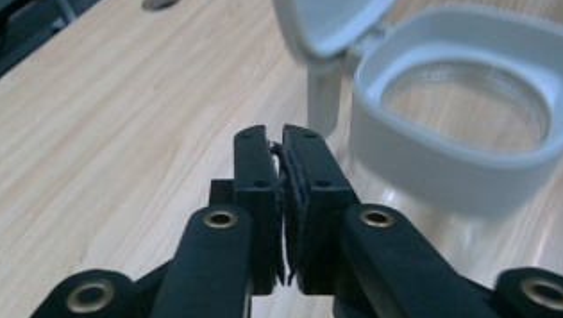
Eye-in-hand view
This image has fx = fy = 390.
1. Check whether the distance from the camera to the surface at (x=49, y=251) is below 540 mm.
Yep
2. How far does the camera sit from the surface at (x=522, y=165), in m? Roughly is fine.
I'd say 0.13 m.
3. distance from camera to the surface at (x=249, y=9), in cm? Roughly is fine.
Its depth is about 39 cm.
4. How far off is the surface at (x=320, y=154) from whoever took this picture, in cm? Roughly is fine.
The depth is 10 cm.
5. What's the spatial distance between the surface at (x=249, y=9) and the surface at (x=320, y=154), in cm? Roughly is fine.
Straight line: 33 cm.
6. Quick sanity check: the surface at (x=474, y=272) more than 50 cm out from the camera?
Nope
